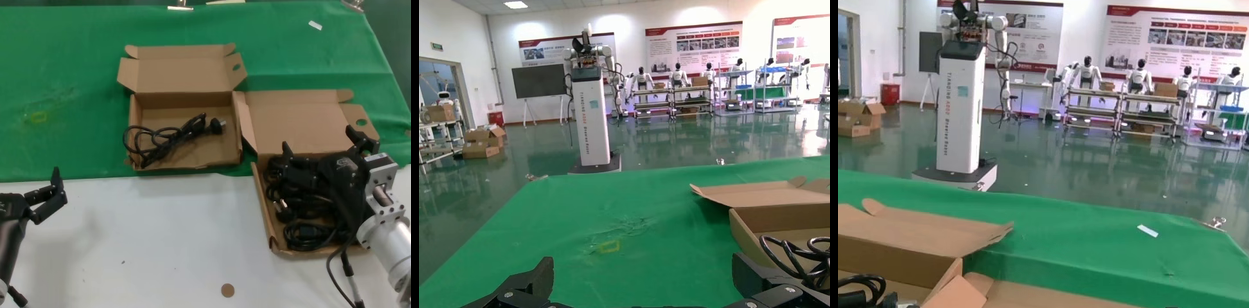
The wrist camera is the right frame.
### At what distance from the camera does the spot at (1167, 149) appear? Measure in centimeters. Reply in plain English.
The spot at (1167, 149) sits 536.0 centimeters from the camera.

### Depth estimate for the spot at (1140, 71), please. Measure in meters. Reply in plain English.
The spot at (1140, 71) has a depth from the camera of 6.101 meters.

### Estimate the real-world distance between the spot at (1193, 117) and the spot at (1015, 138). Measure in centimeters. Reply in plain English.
distance from the spot at (1193, 117) to the spot at (1015, 138) is roughly 313.6 centimeters

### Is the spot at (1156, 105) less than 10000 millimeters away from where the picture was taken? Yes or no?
Yes

